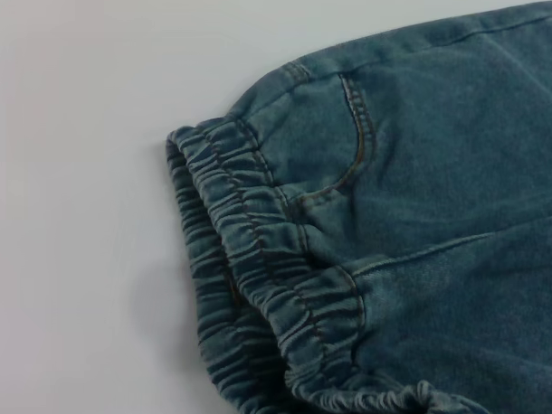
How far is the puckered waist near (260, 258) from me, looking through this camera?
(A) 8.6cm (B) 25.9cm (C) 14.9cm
B
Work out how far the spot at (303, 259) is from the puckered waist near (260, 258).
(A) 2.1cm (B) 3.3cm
A
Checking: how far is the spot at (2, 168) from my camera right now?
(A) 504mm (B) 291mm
B
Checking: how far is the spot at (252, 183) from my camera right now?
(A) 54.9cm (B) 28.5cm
B
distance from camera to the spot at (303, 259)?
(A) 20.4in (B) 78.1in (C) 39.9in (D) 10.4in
D
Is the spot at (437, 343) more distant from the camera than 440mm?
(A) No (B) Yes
A
